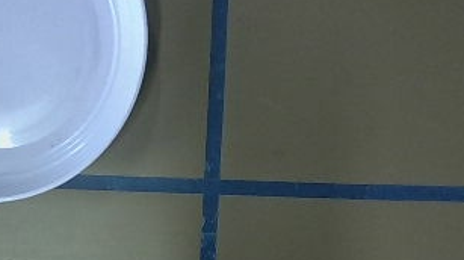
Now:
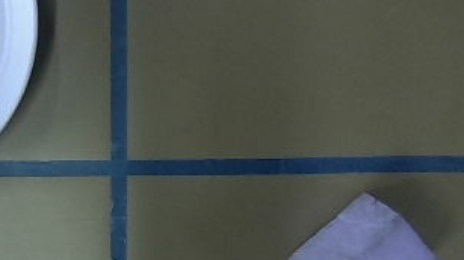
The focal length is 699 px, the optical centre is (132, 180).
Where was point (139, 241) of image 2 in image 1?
[228, 256]
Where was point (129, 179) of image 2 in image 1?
[220, 197]
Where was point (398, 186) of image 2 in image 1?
out of view
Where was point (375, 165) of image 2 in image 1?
[458, 194]
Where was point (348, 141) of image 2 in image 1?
[433, 170]
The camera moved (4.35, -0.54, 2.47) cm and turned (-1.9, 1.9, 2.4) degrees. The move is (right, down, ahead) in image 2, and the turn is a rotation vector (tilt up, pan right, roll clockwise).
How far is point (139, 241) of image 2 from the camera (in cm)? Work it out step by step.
In image 1: (228, 256)
Lens distortion: small
Without the rotation = (228, 256) rotated by (1.9, -1.9, -2.4) degrees = (207, 229)
Parallax in x = 207 − 139 = 68 px
Pixels from centre = 207 − 132 = 75 px
Depth = (focal length × move right − pixels from centre × move ahead) ÷ parallax = (699 × 4.35 − 75 × 2.47) ÷ 68 = (3040.65 − 185.25) ÷ 68 = 2855.4 ÷ 68 = 42.0 cm
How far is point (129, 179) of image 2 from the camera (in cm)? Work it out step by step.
In image 1: (220, 197)
Lens distortion: small
Without the rotation = (220, 197) rotated by (1.9, -1.9, -2.4) degrees = (197, 171)
Parallax in x = 197 − 129 = 68 px
Pixels from centre = 197 − 132 = 65 px
Depth = (focal length × move right − pixels from centre × move ahead) ÷ parallax = (699 × 4.35 − 65 × 2.47) ÷ 68 = (3040.65 − 160.55) ÷ 68 = 2880.1 ÷ 68 = 42.4 cm
